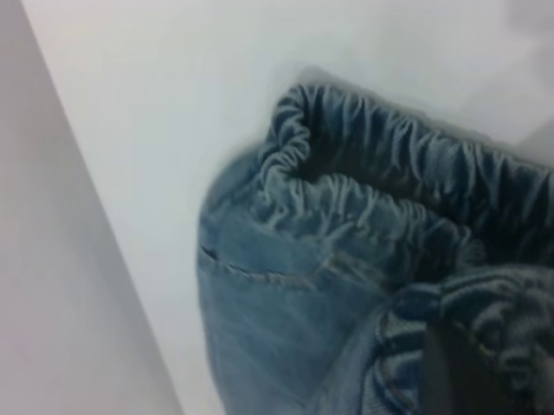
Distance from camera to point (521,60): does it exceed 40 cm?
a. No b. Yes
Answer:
a
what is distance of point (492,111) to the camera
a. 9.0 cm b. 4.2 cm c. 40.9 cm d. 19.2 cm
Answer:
d
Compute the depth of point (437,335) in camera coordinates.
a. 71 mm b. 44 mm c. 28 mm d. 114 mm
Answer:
d
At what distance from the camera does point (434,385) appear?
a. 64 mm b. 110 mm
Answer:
b
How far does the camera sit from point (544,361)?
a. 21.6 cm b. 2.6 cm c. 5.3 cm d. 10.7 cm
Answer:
d
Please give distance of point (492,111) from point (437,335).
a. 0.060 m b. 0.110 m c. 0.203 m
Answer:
b
